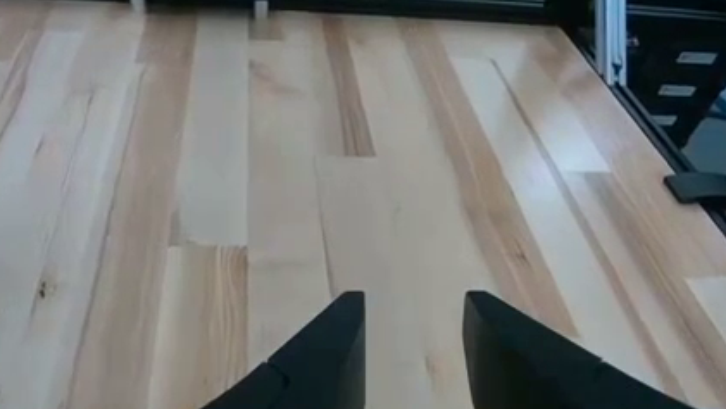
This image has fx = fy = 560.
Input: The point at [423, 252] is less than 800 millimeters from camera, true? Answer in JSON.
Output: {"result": true}
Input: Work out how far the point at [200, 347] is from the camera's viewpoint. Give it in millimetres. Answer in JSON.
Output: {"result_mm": 269}
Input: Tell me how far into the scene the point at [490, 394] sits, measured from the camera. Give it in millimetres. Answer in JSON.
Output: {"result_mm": 89}
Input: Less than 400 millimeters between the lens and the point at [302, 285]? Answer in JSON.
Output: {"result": true}
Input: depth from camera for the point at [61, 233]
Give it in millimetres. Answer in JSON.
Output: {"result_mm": 310}
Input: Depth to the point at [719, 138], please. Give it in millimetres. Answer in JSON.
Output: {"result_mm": 2171}
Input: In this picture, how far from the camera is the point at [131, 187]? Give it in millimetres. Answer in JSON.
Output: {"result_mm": 342}
